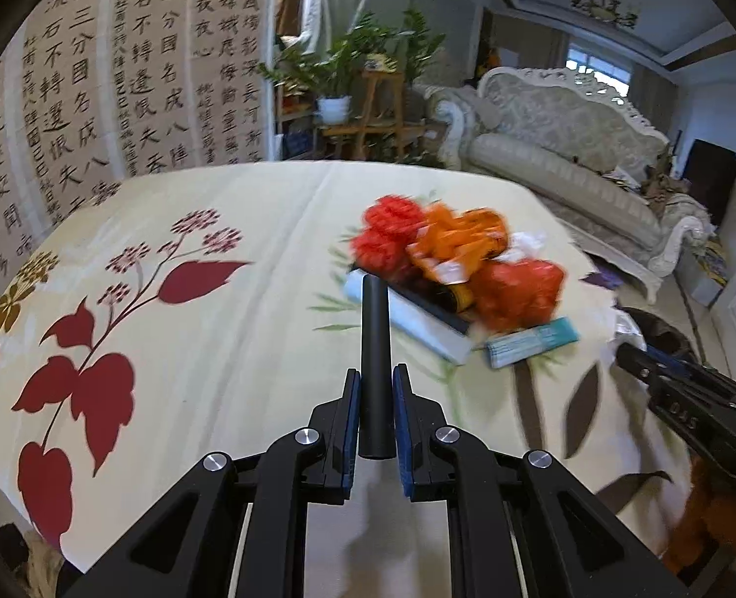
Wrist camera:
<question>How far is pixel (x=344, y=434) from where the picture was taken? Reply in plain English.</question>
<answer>Pixel (x=344, y=434) appears at a camera distance of 82 mm.</answer>
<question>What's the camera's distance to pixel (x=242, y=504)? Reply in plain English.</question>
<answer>Along the camera's viewing axis, pixel (x=242, y=504) is 63 mm out.</answer>
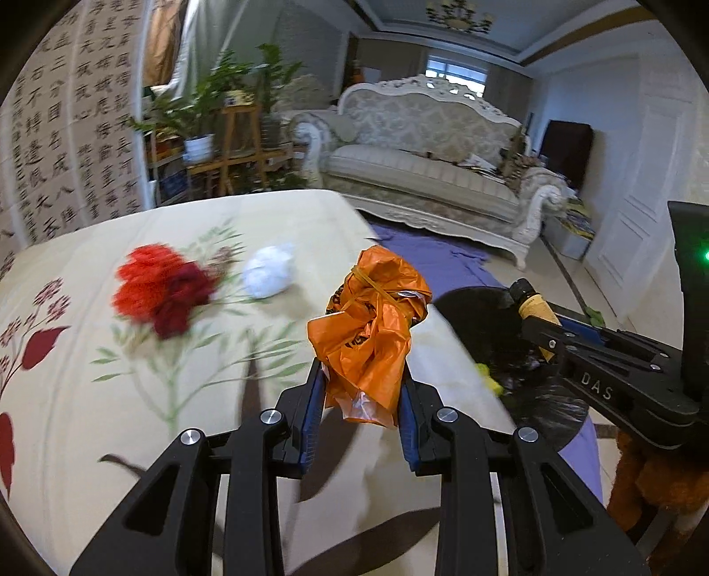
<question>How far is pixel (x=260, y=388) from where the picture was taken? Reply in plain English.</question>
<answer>Pixel (x=260, y=388) appears at a camera distance of 161 mm.</answer>
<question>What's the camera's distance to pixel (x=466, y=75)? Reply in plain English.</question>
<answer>Along the camera's viewing axis, pixel (x=466, y=75) is 3844 mm out.</answer>
